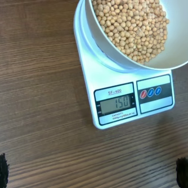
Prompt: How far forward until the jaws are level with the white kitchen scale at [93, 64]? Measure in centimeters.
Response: ~19.1 cm

